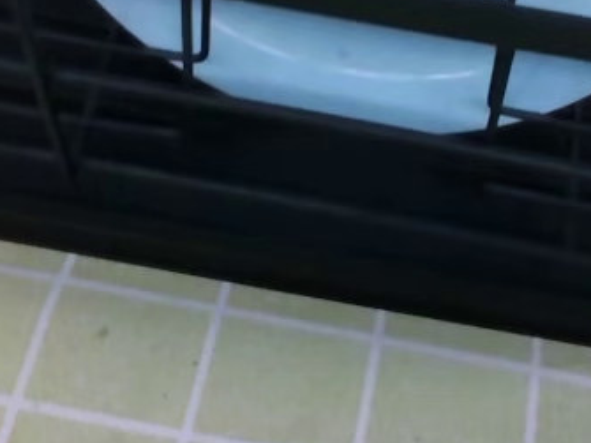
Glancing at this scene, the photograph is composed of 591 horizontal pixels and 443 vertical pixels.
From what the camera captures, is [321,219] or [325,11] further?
[321,219]

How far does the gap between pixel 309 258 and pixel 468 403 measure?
67mm

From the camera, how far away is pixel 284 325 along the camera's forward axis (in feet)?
1.130

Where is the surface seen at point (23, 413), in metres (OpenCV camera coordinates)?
(-0.081, 0.057, 0.326)

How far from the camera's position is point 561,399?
13.21 inches

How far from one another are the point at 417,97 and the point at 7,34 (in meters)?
0.147

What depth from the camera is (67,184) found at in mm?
339

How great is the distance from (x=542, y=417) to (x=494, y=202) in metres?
0.071

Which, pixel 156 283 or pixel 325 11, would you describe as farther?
pixel 156 283

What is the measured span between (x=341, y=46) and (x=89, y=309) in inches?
4.74

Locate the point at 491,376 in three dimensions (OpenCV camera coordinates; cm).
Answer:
(6.2, 4.9, 33.8)

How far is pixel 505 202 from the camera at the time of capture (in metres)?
0.352

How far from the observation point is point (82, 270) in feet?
1.157

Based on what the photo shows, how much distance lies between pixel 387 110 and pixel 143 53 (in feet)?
0.272

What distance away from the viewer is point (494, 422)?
0.330 m

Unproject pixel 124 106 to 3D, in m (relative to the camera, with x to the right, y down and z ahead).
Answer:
(-0.058, -0.039, 0.364)

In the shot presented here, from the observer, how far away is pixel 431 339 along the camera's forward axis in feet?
1.129

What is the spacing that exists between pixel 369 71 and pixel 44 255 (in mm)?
124

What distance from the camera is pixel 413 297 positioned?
13.48 inches

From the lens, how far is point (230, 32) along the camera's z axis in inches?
14.28
